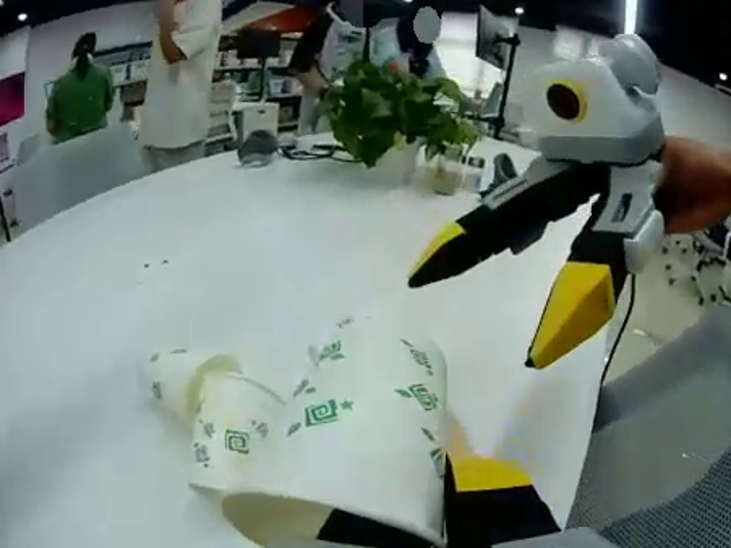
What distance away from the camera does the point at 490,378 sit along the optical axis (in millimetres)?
325

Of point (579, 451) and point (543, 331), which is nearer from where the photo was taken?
point (543, 331)

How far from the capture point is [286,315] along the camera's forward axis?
1.300ft

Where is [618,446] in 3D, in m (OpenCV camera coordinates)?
(0.249, 0.177, 0.244)

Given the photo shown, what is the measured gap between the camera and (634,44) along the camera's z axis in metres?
0.116

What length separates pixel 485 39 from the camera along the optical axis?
163.4 centimetres

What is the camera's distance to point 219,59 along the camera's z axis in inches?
157.29

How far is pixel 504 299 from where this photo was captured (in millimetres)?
446

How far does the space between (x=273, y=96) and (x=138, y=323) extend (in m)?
5.498

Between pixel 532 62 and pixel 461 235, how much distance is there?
226.03 inches

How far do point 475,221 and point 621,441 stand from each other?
27.9 centimetres

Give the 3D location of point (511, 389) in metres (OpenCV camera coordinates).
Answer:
(0.145, 0.118, 0.311)

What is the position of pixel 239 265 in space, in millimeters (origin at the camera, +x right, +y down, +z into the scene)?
(-188, -15, 485)

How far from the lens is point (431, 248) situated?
0.222m

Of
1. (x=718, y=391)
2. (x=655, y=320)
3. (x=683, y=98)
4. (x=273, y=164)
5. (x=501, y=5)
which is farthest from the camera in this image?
(x=501, y=5)

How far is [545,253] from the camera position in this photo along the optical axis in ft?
1.891

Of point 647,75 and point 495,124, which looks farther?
point 495,124

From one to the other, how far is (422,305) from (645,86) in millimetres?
348

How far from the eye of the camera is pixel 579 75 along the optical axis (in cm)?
13.8

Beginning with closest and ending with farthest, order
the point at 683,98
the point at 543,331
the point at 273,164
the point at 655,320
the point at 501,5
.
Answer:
the point at 543,331
the point at 273,164
the point at 655,320
the point at 683,98
the point at 501,5

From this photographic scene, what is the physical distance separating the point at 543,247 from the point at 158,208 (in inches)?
32.68

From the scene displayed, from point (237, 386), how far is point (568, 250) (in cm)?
63.5

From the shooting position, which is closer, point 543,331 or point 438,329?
point 543,331
